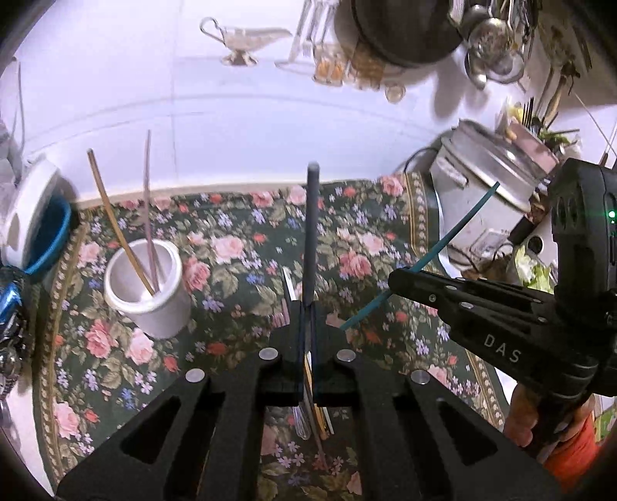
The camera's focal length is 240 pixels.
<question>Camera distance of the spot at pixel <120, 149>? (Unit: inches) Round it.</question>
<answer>11 inches</answer>
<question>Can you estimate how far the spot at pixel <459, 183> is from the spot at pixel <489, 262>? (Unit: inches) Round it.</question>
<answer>9 inches</answer>
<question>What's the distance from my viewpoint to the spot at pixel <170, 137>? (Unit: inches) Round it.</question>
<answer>12 inches</answer>
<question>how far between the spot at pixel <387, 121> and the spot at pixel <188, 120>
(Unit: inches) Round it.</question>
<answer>14 inches</answer>
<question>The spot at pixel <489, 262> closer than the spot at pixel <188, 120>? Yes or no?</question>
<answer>no</answer>
